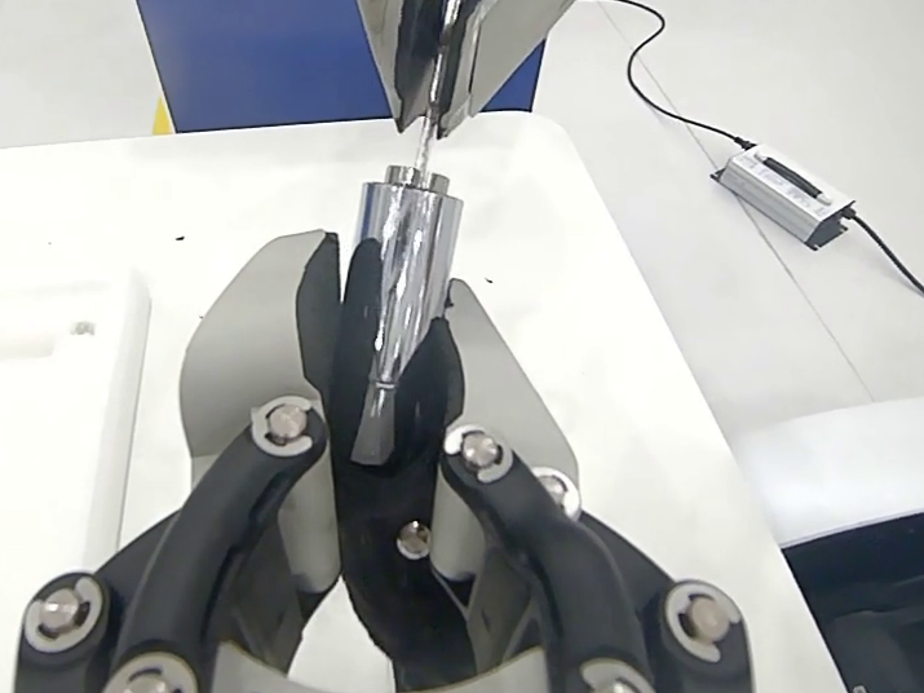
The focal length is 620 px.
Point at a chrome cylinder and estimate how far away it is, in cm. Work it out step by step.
Location: (411, 213)
Opposite edges: (374, 465), (416, 169)
Apparent size = sqrt((416 - 374)^2 + (465 - 169)^2) = 299 px
Real size ≈ 5.2 cm
Depth = focal length * real size / apparent size = 620 * 5.2 / 299 = 10.8 cm
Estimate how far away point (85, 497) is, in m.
0.334
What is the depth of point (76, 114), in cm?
162.6
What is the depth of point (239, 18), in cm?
60.0
